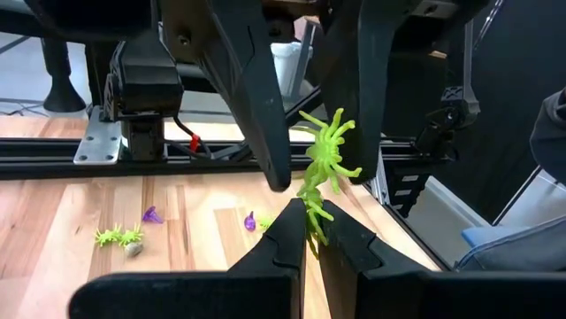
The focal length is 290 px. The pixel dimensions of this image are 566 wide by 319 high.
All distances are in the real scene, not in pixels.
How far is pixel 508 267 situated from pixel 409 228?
396mm

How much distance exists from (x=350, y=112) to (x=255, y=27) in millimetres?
43

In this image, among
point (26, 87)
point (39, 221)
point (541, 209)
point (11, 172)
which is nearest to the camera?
point (39, 221)

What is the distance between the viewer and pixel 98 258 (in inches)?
11.24

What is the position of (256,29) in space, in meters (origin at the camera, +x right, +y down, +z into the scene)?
(-0.009, -0.041, 0.088)

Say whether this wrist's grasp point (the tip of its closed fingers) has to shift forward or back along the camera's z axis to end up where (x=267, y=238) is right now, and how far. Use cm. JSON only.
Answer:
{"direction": "back", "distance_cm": 3.7}

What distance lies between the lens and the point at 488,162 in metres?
2.023

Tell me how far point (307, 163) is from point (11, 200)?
399mm

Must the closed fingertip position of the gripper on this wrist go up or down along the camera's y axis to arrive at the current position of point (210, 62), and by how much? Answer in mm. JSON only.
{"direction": "up", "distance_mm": 56}

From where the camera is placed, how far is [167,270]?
292 millimetres

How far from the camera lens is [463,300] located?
0.117 ft

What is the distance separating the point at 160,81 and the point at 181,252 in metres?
0.205

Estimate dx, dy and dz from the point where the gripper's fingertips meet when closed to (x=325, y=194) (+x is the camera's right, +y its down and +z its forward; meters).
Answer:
(0.056, 0.034, 0.359)

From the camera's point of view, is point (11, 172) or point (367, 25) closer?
point (367, 25)

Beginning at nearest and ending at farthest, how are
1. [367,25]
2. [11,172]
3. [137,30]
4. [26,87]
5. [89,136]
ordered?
[367,25]
[137,30]
[11,172]
[89,136]
[26,87]

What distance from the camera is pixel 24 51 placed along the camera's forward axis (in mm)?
2853

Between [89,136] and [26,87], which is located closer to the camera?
[89,136]

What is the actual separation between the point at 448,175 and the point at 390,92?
0.894 metres

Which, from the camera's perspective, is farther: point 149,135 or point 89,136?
point 89,136

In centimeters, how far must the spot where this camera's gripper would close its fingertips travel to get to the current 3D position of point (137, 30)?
10.5

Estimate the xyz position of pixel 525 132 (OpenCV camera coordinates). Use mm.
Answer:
(1542, -190, 1817)

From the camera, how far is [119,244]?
30.3cm

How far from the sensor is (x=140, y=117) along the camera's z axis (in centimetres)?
36.7

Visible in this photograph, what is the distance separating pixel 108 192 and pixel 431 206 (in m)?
2.255

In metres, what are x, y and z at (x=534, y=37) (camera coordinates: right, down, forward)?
(1.545, -0.771, 1.759)

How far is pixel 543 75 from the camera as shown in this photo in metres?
1.719

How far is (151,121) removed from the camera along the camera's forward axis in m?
0.386
